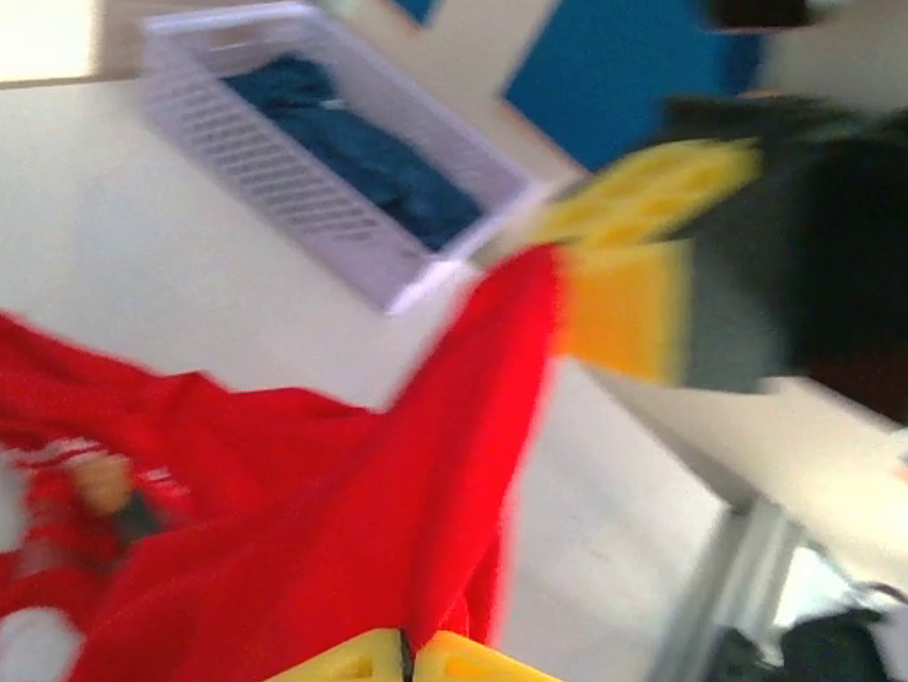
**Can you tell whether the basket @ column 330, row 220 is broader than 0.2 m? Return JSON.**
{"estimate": true}

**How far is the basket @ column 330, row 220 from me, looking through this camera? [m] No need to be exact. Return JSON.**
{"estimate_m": 0.60}

